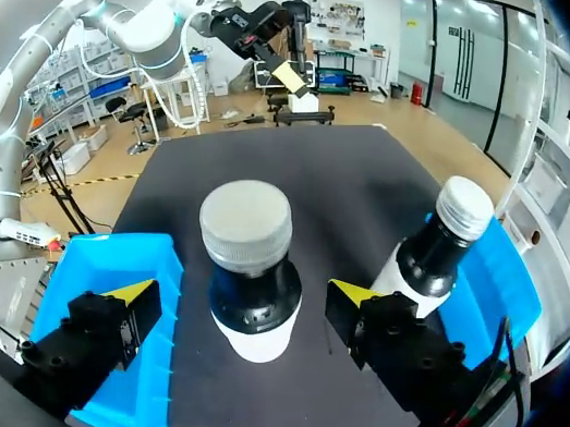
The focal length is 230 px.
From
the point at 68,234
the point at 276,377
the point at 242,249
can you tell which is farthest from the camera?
the point at 68,234

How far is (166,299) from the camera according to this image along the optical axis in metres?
0.21

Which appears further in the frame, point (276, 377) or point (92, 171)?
point (92, 171)

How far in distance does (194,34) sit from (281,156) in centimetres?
394.5

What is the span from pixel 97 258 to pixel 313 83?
377.2 centimetres

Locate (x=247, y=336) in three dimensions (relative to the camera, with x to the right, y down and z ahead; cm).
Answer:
(-2.0, 7.5, 12.5)

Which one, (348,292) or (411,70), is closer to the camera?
(348,292)

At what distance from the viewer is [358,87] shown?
3664 mm

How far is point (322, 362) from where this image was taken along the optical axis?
8.24 inches

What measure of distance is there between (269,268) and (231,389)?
0.18 meters

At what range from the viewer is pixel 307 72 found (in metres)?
3.00

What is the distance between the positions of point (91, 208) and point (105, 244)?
68.97 inches

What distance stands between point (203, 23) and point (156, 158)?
0.35 metres

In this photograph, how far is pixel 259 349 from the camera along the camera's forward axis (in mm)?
157

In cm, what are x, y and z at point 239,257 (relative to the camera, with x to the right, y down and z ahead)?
(-1.8, 1.7, 8.8)

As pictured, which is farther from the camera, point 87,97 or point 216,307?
point 87,97

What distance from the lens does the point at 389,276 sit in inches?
6.52

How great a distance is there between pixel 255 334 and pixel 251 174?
0.36m

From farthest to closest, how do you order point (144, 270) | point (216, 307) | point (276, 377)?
point (144, 270)
point (276, 377)
point (216, 307)

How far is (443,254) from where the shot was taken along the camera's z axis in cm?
12.3

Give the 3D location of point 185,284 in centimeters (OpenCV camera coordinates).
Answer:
(-12.6, 9.4, 26.9)

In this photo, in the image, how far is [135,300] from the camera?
0.253ft

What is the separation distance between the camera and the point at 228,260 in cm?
9.0
